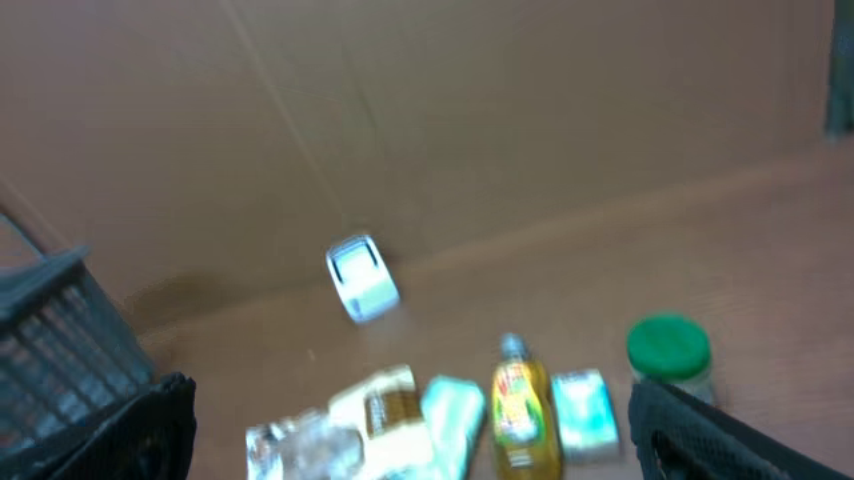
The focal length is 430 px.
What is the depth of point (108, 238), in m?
0.929
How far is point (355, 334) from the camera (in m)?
0.712
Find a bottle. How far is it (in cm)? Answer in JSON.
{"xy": [523, 418], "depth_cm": 41.6}
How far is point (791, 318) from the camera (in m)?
0.443
